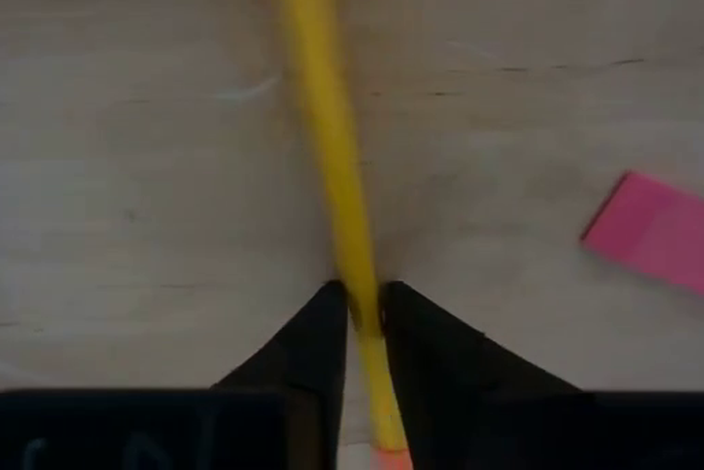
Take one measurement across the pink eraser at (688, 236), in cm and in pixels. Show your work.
Actual size ≈ 2.0 cm
Edge pixels: (670, 282), (702, 201)
Apparent size = sqrt((702 - 670)^2 + (282 - 201)^2) = 87 px
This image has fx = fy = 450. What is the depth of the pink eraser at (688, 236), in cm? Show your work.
Distance from the camera = focal length * actual size / apparent size = 450 * 2.0 / 87 = 10.3 cm
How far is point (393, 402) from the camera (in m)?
0.118
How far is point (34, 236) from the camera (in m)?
0.097
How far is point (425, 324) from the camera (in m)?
0.079
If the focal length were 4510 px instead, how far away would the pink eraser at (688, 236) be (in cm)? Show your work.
Distance from the camera = focal length * actual size / apparent size = 4510 * 2.0 / 87 = 103.7 cm
